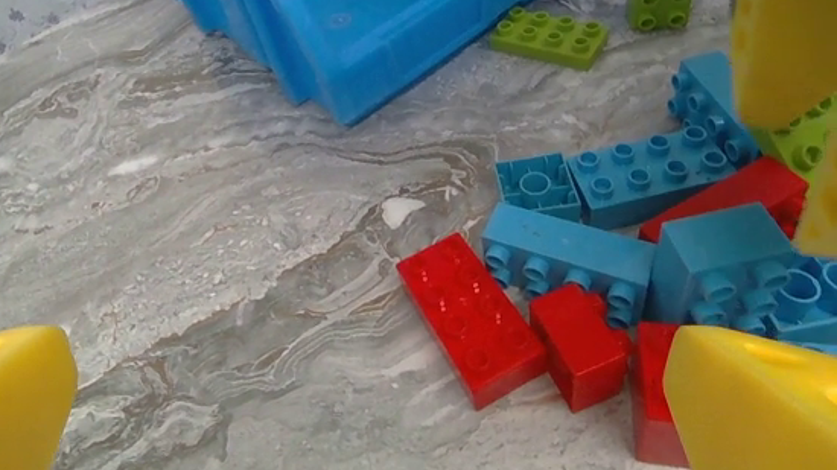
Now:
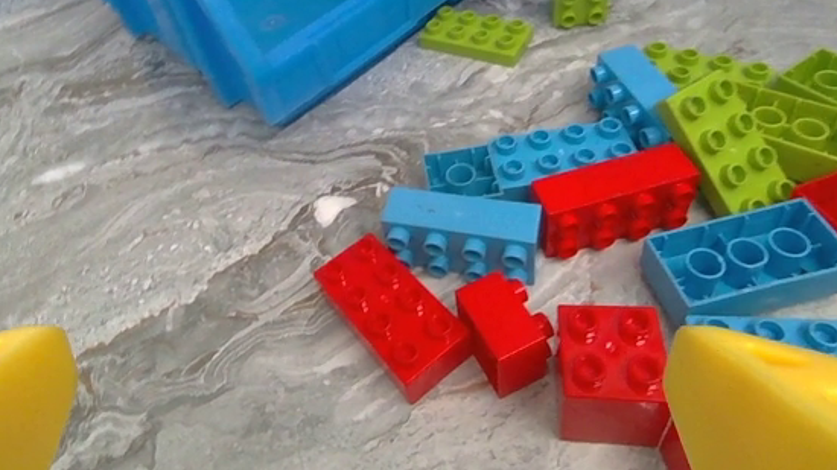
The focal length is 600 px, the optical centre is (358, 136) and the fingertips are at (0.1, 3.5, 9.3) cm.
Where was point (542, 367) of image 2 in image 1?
[619, 384]
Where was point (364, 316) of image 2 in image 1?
[442, 317]
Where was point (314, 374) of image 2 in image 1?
[382, 377]
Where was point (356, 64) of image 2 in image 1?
[426, 65]
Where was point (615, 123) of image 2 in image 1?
[700, 132]
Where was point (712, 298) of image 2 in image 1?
[806, 324]
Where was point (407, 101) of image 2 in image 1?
[476, 103]
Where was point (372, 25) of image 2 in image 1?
[444, 25]
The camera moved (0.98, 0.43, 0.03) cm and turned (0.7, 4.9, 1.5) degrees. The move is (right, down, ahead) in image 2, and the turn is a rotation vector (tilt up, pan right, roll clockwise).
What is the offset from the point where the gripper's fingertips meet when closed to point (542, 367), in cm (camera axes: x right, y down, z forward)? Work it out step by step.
Match in image 1: (619, 384)
Lens distortion: small, but the point shifts too little to triangulate reliably
Depth ≈ 21.5 cm
Right of the camera = (x - centre x) · depth / focal length = (542 - 358) · 21.5 / 600 = 6.6 cm
Down from the camera = (y - centre y) · depth / focal length = (367 - 136) · 21.5 / 600 = 8.3 cm
Offset = (right, down, depth) - fingertips = (6.6, 8.3, 21.5) - (0.1, 3.5, 9.3) = (6.5, 4.8, 12.2) cm
Between the fingers? no
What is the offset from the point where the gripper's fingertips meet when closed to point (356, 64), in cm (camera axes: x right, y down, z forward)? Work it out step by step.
Match in image 1: (426, 65)
Lens distortion: small
With the camera's turn undone = (426, 65) rotated by (-0.7, -4.9, -1.5) degrees = (373, 72)
Disparity in x = 373 - 356 = 17 px
Pixels from centre = 373 - 358 = 15 px
Depth = (focal length · move right - pixels from centre · move ahead) / disparity = (600 · 0.98 - 15 · 0.03) / 17 = (588 - 0.45) / 17 = 587.55 / 17 = 34.6 cm
Right of the camera = (x - centre x) · depth / focal length = (356 - 358) · 34.6 / 600 = -0.1 cm
Down from the camera = (y - centre y) · depth / focal length = (64 - 136) · 34.6 / 600 = -4.2 cm
Offset = (right, down, depth) - fingertips = (-0.1, -4.2, 34.6) - (0.1, 3.5, 9.3) = (-0.2, -7.7, 25.3) cm
Between the fingers? no
